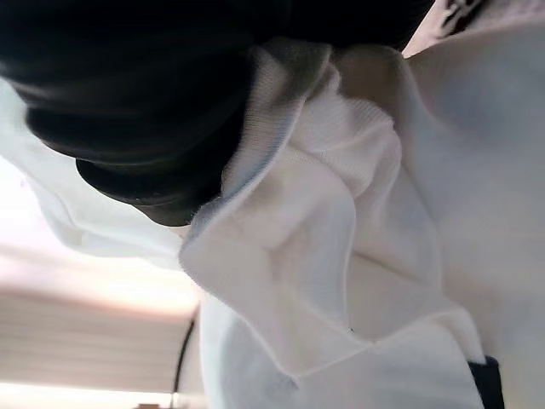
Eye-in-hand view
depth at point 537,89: 9.1 centimeters.
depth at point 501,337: 10.5 centimeters.
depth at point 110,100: 6.5 centimeters.
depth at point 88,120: 7.1 centimeters.
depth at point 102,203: 12.3 centimeters.
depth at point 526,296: 10.1 centimeters.
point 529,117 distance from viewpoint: 9.4 centimeters.
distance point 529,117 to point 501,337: 8.4 centimeters.
